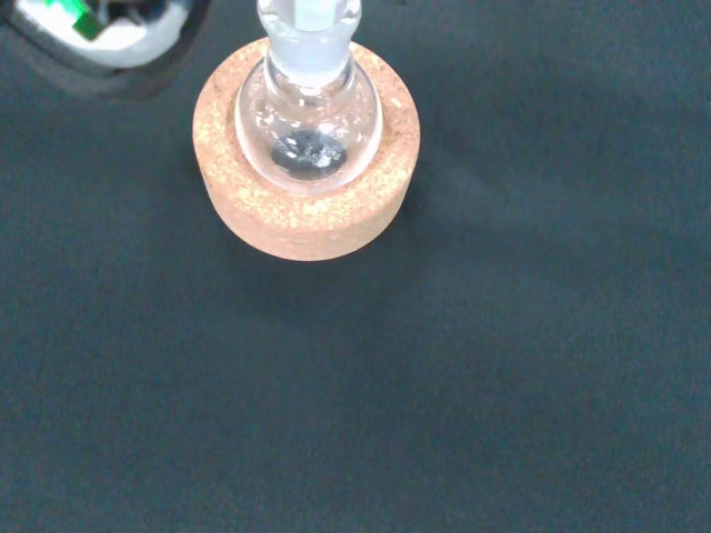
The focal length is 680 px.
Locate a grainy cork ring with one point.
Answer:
[306, 212]

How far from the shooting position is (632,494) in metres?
0.233

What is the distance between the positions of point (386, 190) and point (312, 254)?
0.036 m

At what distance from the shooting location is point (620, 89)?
0.939 ft

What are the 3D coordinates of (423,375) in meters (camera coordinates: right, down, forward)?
(0.023, 0.039, 0.240)

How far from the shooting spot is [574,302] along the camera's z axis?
25.4cm

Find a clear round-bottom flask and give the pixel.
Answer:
(309, 132)

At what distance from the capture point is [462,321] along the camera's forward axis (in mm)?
248

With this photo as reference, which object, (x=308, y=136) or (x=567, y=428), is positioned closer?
(x=308, y=136)

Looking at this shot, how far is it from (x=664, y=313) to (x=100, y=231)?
0.210 meters

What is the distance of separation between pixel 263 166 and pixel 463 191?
3.25 inches

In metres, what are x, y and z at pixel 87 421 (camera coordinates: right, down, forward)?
(-0.089, 0.051, 0.226)

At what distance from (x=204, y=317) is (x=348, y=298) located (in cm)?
5.1

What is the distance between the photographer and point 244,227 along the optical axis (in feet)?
0.775

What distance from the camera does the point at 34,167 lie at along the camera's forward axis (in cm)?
25.2

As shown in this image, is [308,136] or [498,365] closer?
[308,136]

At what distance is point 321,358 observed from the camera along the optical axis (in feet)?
0.785

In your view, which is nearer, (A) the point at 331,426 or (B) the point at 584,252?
(A) the point at 331,426

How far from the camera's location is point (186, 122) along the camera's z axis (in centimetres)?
26.4
